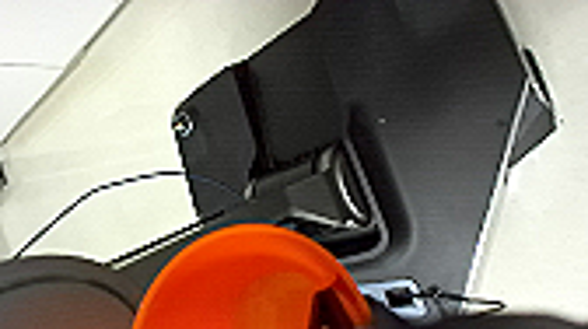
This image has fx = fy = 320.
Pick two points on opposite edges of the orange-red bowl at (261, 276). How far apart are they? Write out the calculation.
Real size ~ 9.1 cm
Edge pixels: (159, 276), (348, 276)
Size in the image = 348 - 159 = 189 px
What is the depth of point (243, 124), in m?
0.626
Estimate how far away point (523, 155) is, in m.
0.446
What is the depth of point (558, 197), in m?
0.613
